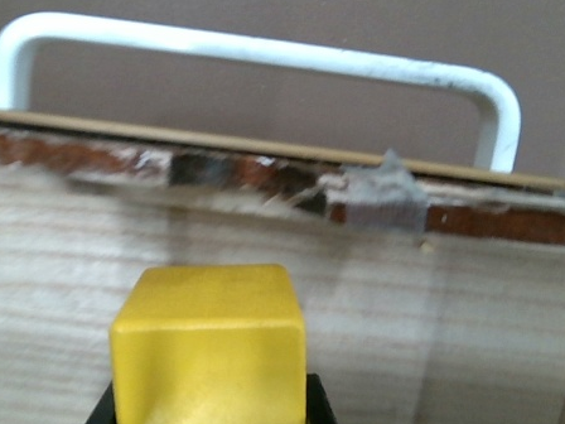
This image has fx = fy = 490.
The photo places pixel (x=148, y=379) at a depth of 0.125 m.
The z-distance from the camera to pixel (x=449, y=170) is 0.150 m.
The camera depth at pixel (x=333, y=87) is 0.293 m.
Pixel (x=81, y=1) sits 0.268 m from the camera.
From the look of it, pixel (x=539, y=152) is 0.315 m from the camera.
